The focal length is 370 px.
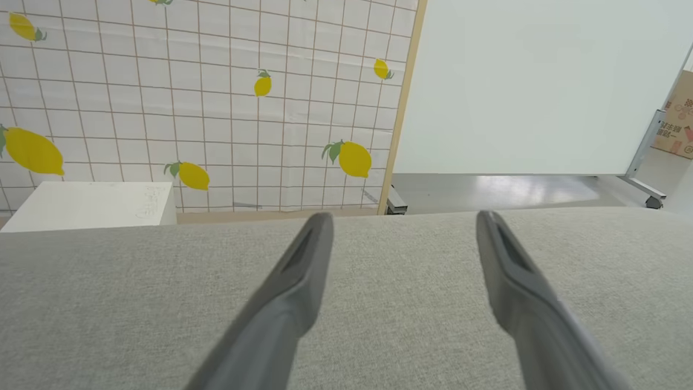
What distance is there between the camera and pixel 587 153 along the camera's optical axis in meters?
1.253

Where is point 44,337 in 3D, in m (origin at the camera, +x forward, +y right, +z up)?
(0.194, -0.154, -0.073)

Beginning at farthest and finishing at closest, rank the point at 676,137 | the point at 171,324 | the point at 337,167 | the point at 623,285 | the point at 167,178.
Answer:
1. the point at 676,137
2. the point at 337,167
3. the point at 167,178
4. the point at 623,285
5. the point at 171,324

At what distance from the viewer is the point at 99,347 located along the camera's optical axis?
19.3 cm

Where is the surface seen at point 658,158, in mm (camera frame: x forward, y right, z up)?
(1909, 1829, 218)

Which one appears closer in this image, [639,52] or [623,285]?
[623,285]

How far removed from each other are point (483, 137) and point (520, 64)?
23.3 cm

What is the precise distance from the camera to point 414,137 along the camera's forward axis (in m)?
1.040

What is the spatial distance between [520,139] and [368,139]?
0.613 meters

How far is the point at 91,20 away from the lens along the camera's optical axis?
604mm

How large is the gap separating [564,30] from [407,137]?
1.805ft

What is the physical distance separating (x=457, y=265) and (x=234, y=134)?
585mm

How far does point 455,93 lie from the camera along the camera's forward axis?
1000 millimetres

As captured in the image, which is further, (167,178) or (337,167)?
(337,167)

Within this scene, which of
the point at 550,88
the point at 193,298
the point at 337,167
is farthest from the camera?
the point at 550,88

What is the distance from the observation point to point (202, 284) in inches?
9.51

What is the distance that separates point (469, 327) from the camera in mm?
227

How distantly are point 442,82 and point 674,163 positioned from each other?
184.8cm

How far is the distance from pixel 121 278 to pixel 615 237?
463 millimetres

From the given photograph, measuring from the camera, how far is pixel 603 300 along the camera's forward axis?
0.266 meters

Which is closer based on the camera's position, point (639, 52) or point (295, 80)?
point (295, 80)

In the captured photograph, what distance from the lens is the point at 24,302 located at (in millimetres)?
214

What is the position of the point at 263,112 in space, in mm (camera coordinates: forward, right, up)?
(741, -164, 164)
